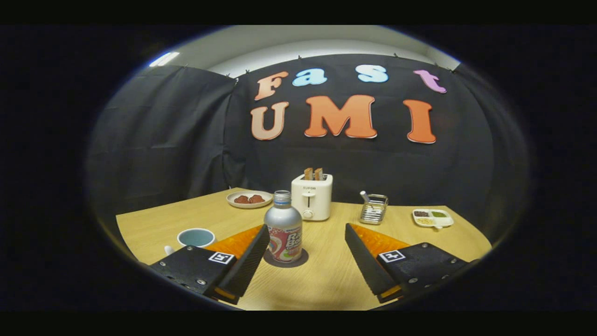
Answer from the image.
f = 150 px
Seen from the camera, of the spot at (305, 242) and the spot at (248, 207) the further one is the spot at (248, 207).
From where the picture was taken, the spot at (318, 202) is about 46.5 centimeters away.
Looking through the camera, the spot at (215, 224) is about 39.5 centimeters away.
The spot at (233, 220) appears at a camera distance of 44.6 centimeters.
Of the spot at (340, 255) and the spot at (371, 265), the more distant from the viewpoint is the spot at (340, 255).
